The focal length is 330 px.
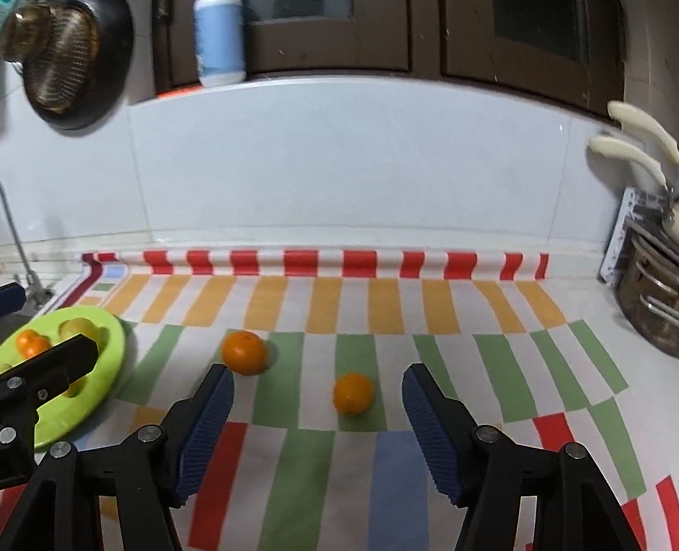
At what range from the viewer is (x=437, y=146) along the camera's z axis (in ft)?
1.18

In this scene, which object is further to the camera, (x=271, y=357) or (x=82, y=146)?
(x=82, y=146)

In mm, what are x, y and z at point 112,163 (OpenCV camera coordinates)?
(-318, -162, 362)

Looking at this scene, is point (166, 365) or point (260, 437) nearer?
point (260, 437)

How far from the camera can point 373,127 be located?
13.79 inches

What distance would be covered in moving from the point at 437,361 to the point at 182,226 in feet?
1.20

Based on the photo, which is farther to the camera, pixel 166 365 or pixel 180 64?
pixel 180 64

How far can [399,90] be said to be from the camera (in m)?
0.33

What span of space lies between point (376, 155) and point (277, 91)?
5.44 inches

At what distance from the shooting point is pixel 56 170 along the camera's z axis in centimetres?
35.7

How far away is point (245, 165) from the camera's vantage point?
37.4 centimetres

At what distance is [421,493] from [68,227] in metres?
0.61

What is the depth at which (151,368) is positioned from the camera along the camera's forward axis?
276 mm

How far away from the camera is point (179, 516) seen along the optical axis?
15.8cm

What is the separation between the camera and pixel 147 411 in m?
0.23

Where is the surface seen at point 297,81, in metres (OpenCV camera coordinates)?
(-0.044, -0.221, 0.324)

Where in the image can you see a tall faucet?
(10, 215)

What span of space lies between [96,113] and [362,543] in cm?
54.0

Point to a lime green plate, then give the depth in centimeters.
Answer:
[114,340], 28.1 centimeters
